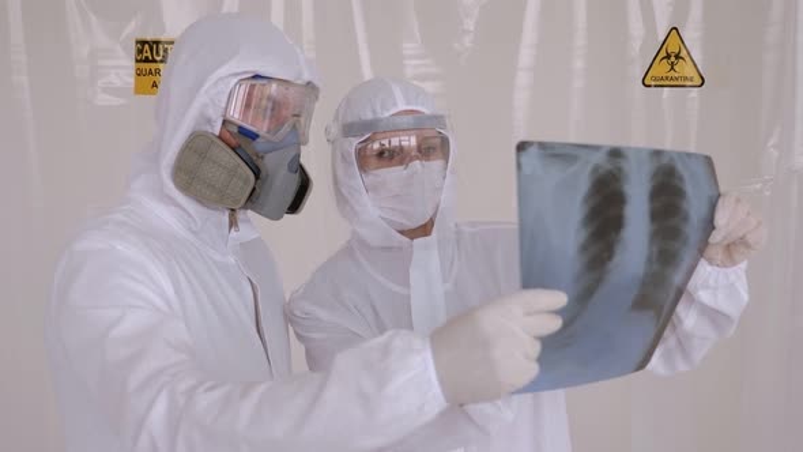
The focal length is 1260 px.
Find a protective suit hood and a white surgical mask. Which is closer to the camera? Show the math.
Protective suit hood: pixel (203, 112), depth ≈ 220.0 cm
White surgical mask: pixel (407, 192), depth ≈ 254.6 cm
Compare the depths: 220.0 < 254.6
Answer: protective suit hood
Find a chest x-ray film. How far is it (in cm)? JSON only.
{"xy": [609, 248], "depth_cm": 189.7}
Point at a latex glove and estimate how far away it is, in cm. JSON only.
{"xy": [494, 346], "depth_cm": 164.0}
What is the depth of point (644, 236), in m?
1.929
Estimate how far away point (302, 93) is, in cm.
229.2
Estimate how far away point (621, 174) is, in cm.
190.2
